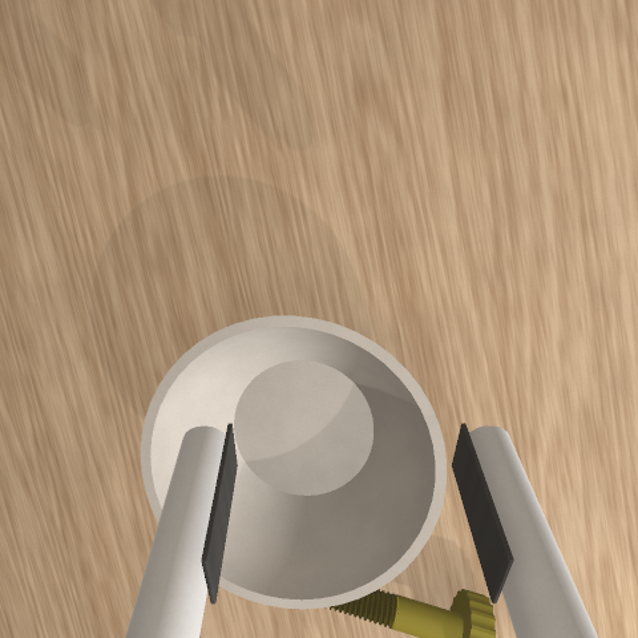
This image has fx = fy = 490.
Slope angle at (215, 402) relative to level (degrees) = 55
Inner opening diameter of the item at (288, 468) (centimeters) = 12.1
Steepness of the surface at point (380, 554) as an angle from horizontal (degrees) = 71
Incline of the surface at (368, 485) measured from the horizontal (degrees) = 53
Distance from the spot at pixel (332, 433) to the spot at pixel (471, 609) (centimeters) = 10.5
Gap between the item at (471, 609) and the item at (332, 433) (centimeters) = 1.6
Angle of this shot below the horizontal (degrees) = 80
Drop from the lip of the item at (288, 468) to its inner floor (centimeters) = 4.5
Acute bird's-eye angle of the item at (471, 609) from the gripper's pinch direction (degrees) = 14
